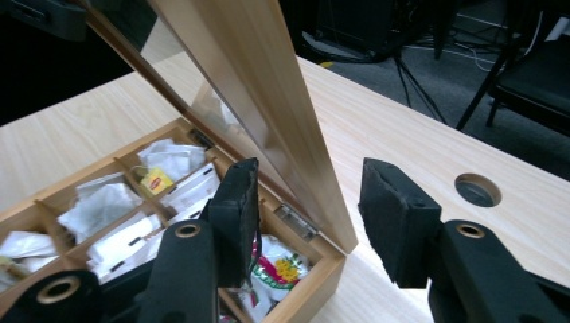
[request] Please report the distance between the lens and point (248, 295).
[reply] Depth: 0.204 m.
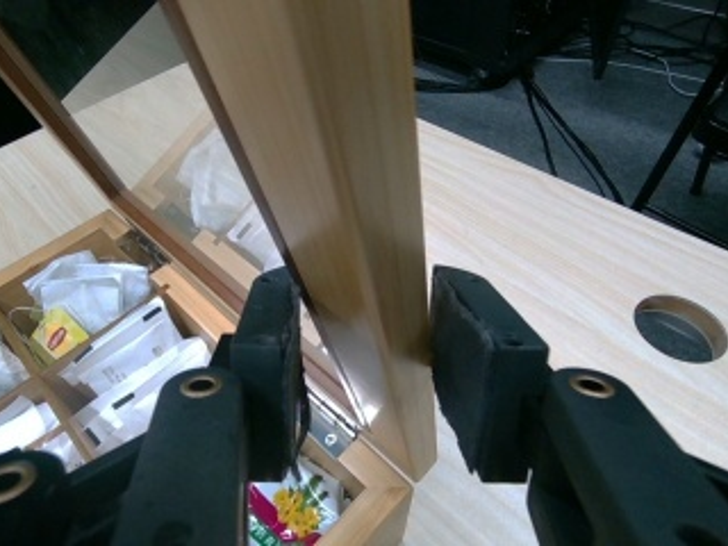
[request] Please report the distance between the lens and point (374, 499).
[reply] Depth: 0.176 m.
